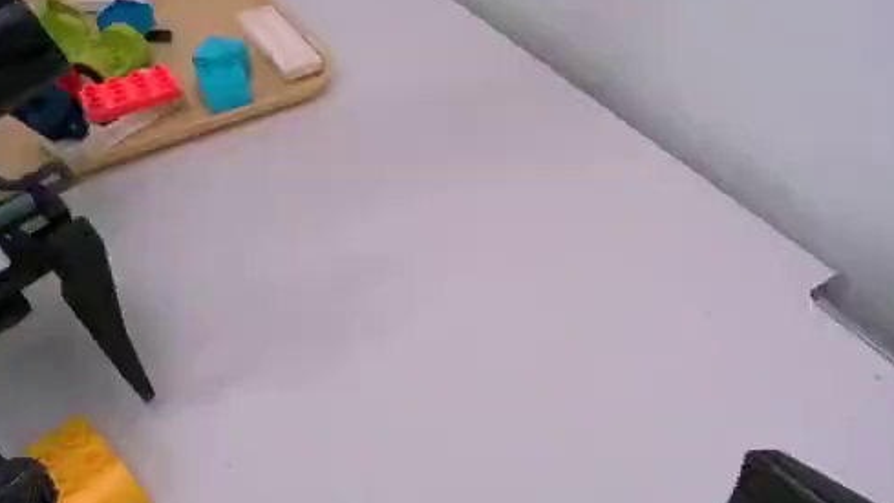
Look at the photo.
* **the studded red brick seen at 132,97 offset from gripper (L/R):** 17.9 centimeters to the left
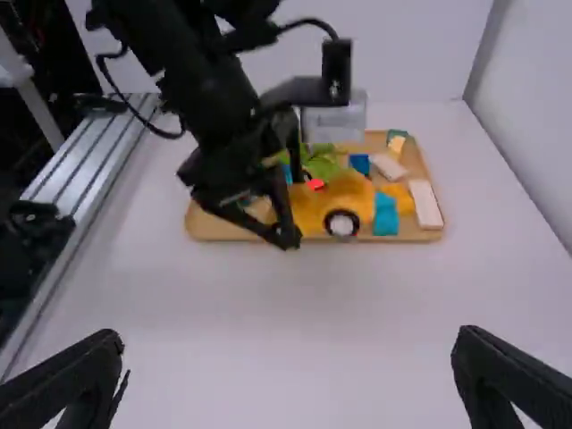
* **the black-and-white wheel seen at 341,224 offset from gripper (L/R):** 7.4 centimeters to the right
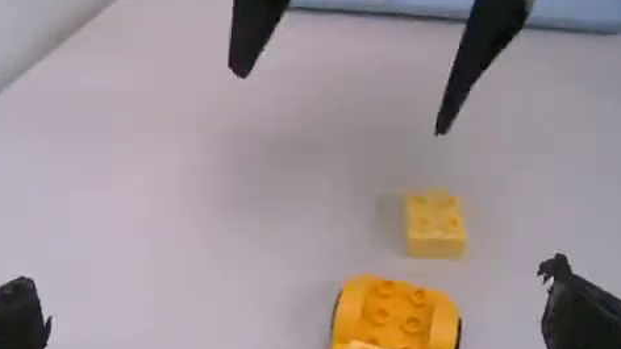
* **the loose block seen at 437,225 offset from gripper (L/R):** 8.3 centimeters to the right
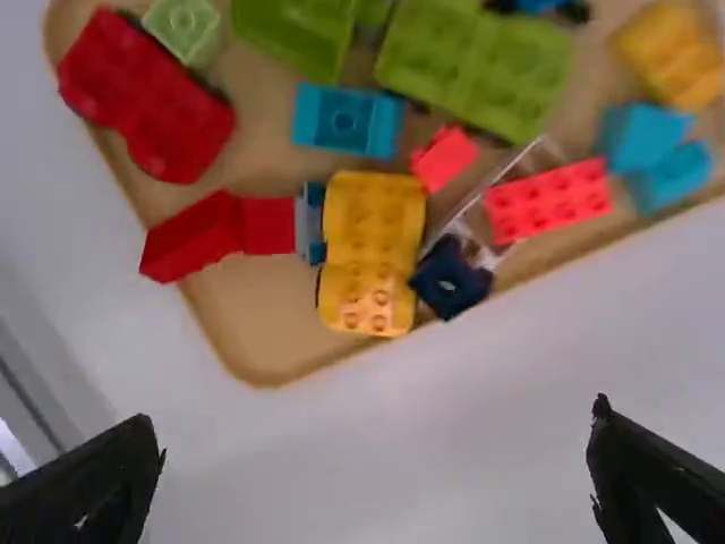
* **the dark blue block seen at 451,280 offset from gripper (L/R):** 4.1 centimeters to the right
